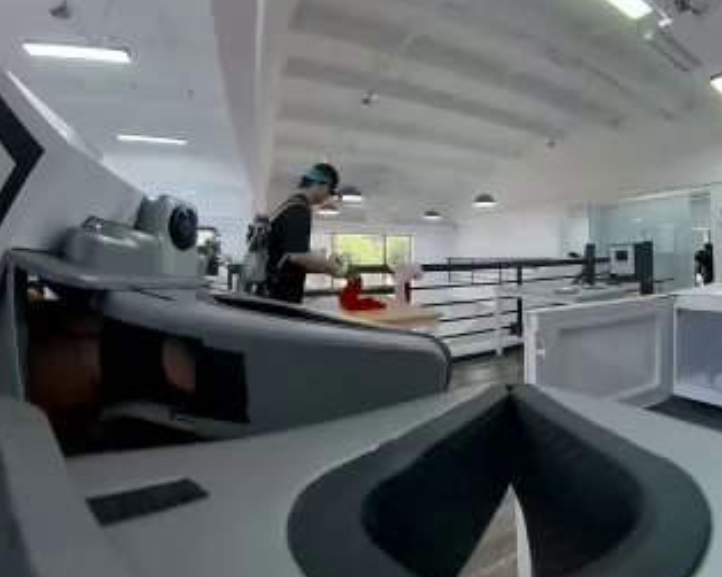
In this image, the depth of pixel (454, 102) is roughly 4.25m.
Relative to the camera, pixel (306, 157) sits at a depth of 6.13m.
From where the picture was taken, pixel (525, 65) is about 3.31m away.
Relative to the camera, pixel (486, 237) sits at a depth of 5.26m.
